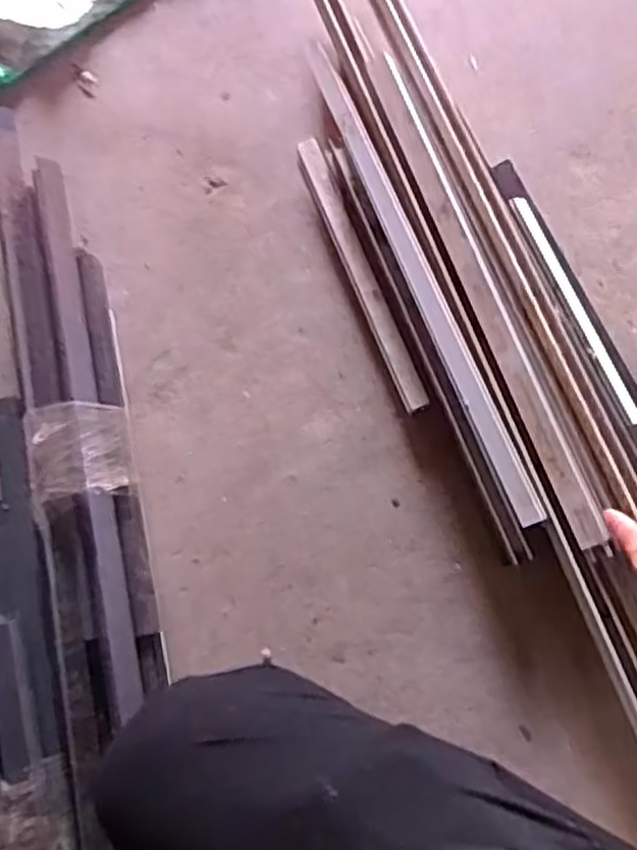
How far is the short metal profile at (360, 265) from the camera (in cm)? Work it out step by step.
Endpoints: (302, 141), (419, 411)
Real span ≈ 31.8 cm
Span in the image = √((419 - 302)² + (411 - 141)²) = 294 px
Focal length ≈ 740 px
Depth = focal length · real span / span in the image = 740 · 31.8 / 294 = 80.0 cm
